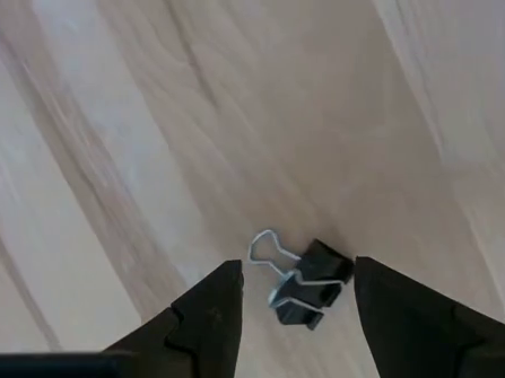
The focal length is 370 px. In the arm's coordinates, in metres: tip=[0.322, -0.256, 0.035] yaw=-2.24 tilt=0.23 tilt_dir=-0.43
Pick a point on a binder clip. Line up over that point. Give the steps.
Binder clip: at (307, 289)
Where the gripper would land: (292, 243)
Error right in the picture ≈ 0.005 m
Error up in the picture ≈ -0.016 m
Picture right, in the arm's axes = (cos(yaw), sin(yaw)) = (cos(-2.24), sin(-2.24)) = (-0.620, -0.784)
Picture up, in the arm's axes = (-sin(yaw), cos(yaw)) = (0.784, -0.620)
Move = error right × picture right + error up × picture up = 0.005 × (-0.620, -0.784) + (-0.016) × (0.784, -0.620) = (-0.016, 0.006) m
New position = tip + move = (0.322, -0.256) + (-0.016, 0.006) = (0.306, -0.250) m
Distance to move = √((-0.016)² + 0.006²) = 0.017 m
Already lined up (within 0.02 m)? 0.017 < 0.02, so yes
